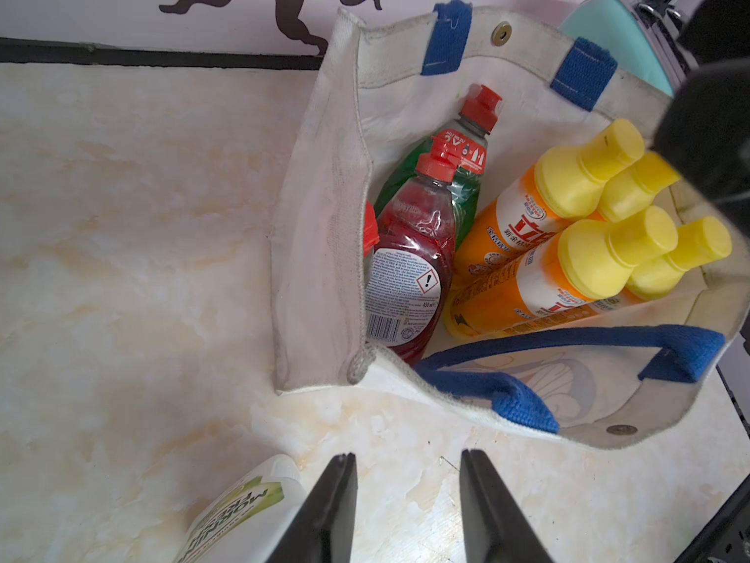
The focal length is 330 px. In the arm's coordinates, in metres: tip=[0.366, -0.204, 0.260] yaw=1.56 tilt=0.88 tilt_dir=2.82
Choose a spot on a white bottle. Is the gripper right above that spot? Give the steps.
White bottle: at (235, 533)
Spot straight below the gripper: (312, 434)
Error right in the picture ~ -0.049 m
Error up in the picture ~ -0.038 m
Picture right, in the arm's axes = (cos(yaw), sin(yaw)) = (cos(1.56), sin(1.56)) = (0.011, 1.000)
Picture up, in the arm's axes = (-sin(yaw), cos(yaw)) = (-1.000, 0.011)
Move = error right * picture right + error up * picture up = -0.049 * (0.011, 1.000) + (-0.038) * (-1.000, 0.011) = (0.037, -0.049) m
Goal = tip + move = (0.366, -0.204) + (0.037, -0.049) = (0.403, -0.253) m
Length of the move = sqrt(0.037**2 + (-0.049)**2) = 0.061 m
Lined up (within 0.02 m)? 0.061 >= 0.02, so no
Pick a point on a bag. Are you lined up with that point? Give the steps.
Bag: at (397, 73)
Spot straight below the gripper: (312, 434)
Error right in the picture ~ 0.006 m
Error up in the picture ~ 0.181 m
Picture right, in the arm's axes = (cos(yaw), sin(yaw)) = (cos(1.56), sin(1.56)) = (0.011, 1.000)
Picture up, in the arm's axes = (-sin(yaw), cos(yaw)) = (-1.000, 0.011)
Move = error right * picture right + error up * picture up = 0.006 * (0.011, 1.000) + 0.181 * (-1.000, 0.011) = (-0.181, 0.008) m
Goal = tip + move = (0.366, -0.204) + (-0.181, 0.008) = (0.185, -0.196) m
Length of the move = sqrt((-0.181)**2 + 0.008**2) = 0.181 m
Lined up (within 0.02 m)? 0.181 >= 0.02, so no
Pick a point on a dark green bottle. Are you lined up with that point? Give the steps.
Dark green bottle: at (472, 127)
Spot straight below the gripper: (312, 434)
Error right in the picture ~ 0.090 m
Error up in the picture ~ 0.221 m
Picture right, in the arm's axes = (cos(yaw), sin(yaw)) = (cos(1.56), sin(1.56)) = (0.011, 1.000)
Picture up, in the arm's axes = (-sin(yaw), cos(yaw)) = (-1.000, 0.011)
Move = error right * picture right + error up * picture up = 0.090 * (0.011, 1.000) + 0.221 * (-1.000, 0.011) = (-0.220, 0.092) m
Goal = tip + move = (0.366, -0.204) + (-0.220, 0.092) = (0.146, -0.112) m
Length of the move = sqrt((-0.220)**2 + 0.092**2) = 0.238 m
Lined up (within 0.02 m)? 0.238 >= 0.02, so no
